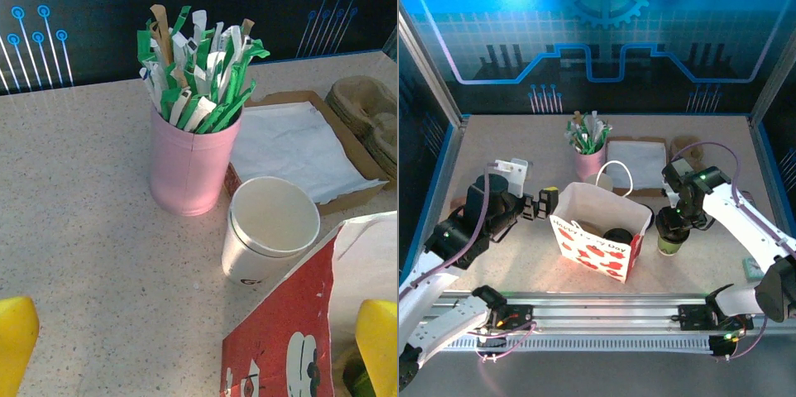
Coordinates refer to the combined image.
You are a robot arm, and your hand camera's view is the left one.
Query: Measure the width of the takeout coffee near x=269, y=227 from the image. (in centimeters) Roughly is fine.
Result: approximately 8 centimeters
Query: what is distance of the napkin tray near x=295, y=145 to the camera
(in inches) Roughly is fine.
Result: approximately 20 inches
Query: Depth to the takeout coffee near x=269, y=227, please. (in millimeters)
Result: approximately 385 millimeters
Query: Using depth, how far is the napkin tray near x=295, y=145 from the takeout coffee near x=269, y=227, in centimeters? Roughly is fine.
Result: approximately 19 centimeters
